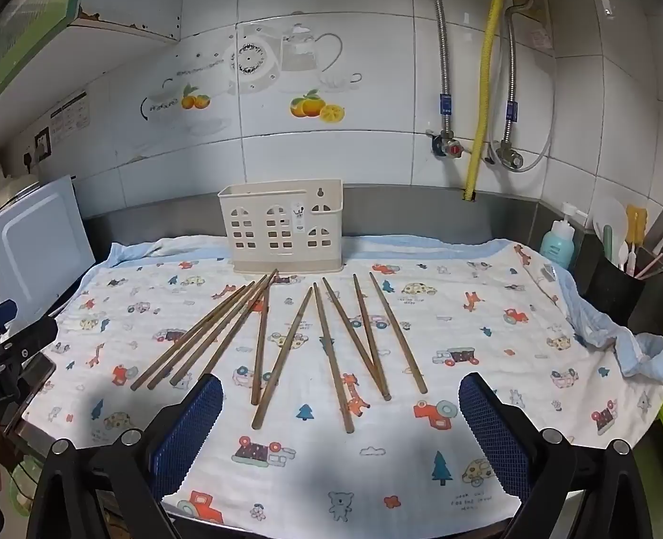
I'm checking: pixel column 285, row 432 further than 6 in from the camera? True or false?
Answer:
true
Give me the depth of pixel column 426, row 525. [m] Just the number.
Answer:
0.152
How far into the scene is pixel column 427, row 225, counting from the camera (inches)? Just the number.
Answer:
22.5
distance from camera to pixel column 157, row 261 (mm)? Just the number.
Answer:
554
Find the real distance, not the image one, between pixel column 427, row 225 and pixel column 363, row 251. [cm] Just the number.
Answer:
15.0
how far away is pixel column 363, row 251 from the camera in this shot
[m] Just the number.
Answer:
0.545
